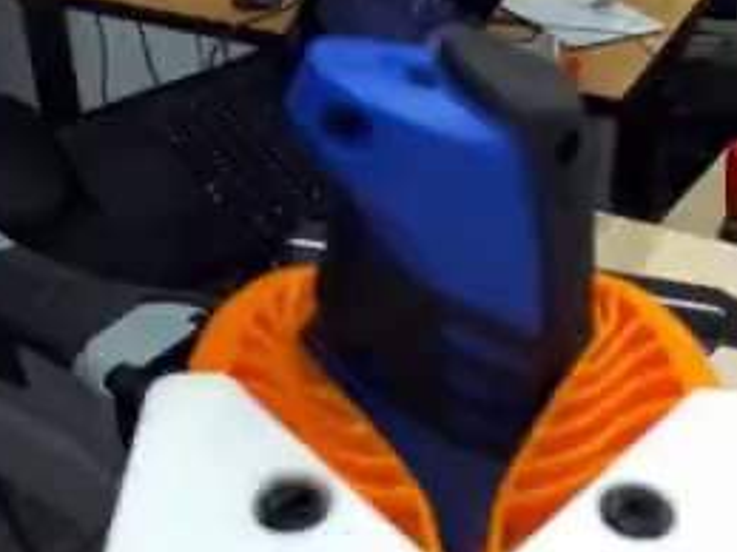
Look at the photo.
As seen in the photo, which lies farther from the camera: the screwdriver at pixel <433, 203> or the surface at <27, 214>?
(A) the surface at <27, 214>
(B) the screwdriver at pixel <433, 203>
(A)
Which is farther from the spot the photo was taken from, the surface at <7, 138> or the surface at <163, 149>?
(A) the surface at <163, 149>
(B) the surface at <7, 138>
(B)
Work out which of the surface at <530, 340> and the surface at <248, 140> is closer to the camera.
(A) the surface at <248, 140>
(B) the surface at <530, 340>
(B)
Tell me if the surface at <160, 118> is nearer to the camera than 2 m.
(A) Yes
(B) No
(A)
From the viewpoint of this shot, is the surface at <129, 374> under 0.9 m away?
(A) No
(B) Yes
(B)
